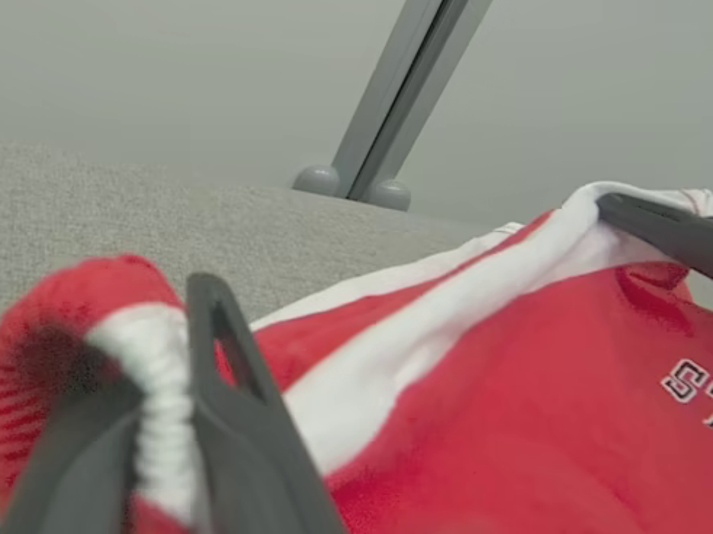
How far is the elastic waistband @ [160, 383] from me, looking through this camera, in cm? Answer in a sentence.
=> From where the picture was taken, the elastic waistband @ [160, 383] is about 7.2 centimetres away.
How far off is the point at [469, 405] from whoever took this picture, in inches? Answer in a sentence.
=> Relative to the camera, the point at [469, 405] sits at a depth of 7.9 inches.
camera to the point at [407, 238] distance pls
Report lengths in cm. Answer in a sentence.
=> The point at [407, 238] has a depth from the camera of 31.9 centimetres.
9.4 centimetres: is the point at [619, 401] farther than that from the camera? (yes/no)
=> Yes.
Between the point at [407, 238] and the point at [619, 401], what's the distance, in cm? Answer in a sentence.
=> A straight line from the point at [407, 238] to the point at [619, 401] would be 12.1 centimetres long.
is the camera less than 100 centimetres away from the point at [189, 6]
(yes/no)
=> Yes.
